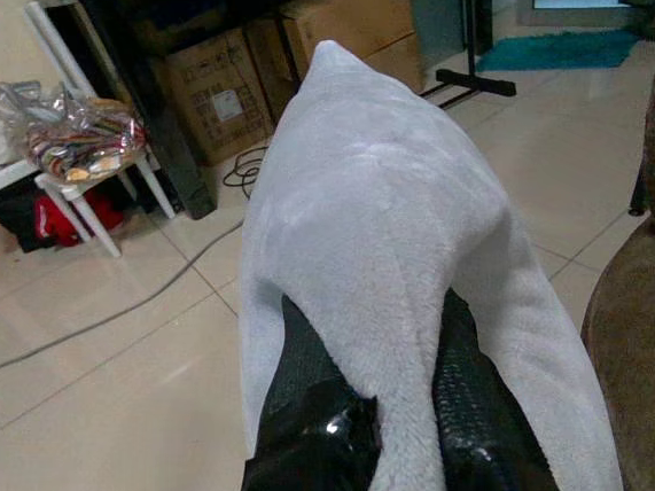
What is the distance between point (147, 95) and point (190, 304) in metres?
0.565

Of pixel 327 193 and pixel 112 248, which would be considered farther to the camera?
pixel 112 248

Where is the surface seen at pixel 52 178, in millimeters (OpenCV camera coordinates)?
(-730, -178, 1248)

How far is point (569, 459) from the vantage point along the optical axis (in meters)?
0.098

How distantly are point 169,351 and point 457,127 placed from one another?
3.184 ft

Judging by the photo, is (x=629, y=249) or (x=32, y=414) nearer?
(x=629, y=249)

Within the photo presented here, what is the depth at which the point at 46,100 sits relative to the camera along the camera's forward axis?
1.242m

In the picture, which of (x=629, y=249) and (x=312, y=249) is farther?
(x=629, y=249)

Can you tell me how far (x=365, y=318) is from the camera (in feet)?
0.200

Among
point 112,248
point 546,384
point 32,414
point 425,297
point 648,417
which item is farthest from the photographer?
point 112,248

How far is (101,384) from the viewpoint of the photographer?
984mm

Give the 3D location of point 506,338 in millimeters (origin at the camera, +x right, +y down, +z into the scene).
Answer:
(45, 23, 115)

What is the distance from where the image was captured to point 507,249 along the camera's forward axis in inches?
4.62

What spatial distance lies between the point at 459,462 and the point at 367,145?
0.068 metres

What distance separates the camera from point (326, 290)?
2.60 inches

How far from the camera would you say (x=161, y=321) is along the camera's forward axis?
42.84 inches

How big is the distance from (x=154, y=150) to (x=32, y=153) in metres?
0.302

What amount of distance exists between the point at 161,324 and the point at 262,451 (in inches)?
43.33

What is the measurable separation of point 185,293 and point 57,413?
360 mm

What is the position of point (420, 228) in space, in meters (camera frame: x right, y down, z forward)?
(0.014, -0.002, 0.070)

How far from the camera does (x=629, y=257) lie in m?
0.415

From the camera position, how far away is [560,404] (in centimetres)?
10.7

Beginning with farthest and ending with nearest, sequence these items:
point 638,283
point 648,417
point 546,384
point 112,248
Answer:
point 112,248 → point 638,283 → point 648,417 → point 546,384
